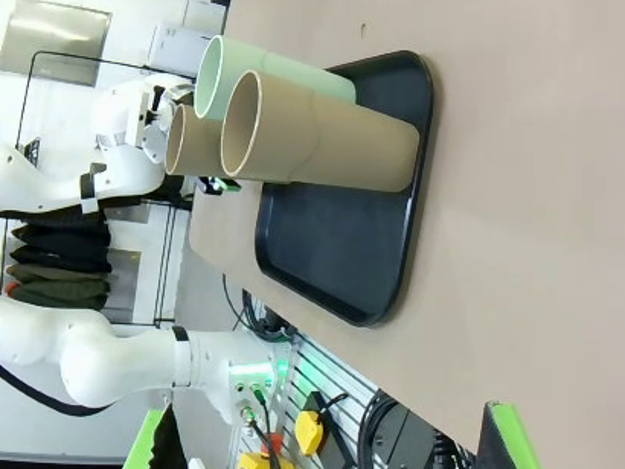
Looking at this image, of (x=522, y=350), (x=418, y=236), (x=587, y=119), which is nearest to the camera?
(x=587, y=119)

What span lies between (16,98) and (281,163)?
4026 millimetres

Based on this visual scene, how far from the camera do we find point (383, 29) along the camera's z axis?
0.56 meters

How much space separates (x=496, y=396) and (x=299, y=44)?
56.3 centimetres

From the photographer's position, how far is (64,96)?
3804 millimetres

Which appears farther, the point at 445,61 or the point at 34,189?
the point at 34,189

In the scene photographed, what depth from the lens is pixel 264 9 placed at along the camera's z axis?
2.964 feet

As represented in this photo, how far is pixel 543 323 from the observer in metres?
0.34

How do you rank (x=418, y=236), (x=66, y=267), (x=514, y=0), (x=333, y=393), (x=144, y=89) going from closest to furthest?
(x=514, y=0), (x=418, y=236), (x=144, y=89), (x=333, y=393), (x=66, y=267)

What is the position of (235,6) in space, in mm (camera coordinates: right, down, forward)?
(-157, -466, 1058)

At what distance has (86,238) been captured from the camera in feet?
12.29

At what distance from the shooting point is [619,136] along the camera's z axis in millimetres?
302

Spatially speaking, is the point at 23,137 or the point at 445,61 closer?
the point at 445,61

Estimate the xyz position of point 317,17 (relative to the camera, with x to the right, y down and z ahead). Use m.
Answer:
(0.007, -0.292, 0.704)

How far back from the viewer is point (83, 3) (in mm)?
3741

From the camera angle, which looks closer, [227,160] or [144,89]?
[227,160]

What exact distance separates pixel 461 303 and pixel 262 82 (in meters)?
0.23

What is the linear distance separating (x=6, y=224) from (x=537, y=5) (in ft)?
13.55

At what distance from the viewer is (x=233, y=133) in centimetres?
46.6

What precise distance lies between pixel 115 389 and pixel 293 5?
694 millimetres

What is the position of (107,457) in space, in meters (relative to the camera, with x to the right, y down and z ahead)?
(-1.781, 1.909, 4.281)

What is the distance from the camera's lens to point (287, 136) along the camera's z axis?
1.337ft

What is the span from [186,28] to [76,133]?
3.771ft
